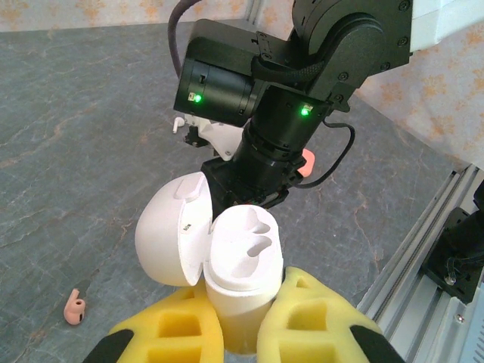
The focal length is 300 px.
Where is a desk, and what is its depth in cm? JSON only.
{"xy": [68, 151], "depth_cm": 38.5}
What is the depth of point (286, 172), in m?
0.276
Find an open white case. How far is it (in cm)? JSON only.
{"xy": [242, 253], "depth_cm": 7.9}
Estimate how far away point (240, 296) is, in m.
0.069
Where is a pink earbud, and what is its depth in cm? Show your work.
Pixel: (73, 306)
Endpoints: (67, 303), (84, 312)
Apparent size = √((84 − 67)² + (312 − 303)²) = 19 px
Real size ≈ 1.7 cm
Distance = focal length × real size ÷ apparent size = 300 × 1.7 ÷ 19 = 26.8 cm
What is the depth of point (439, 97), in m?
0.677
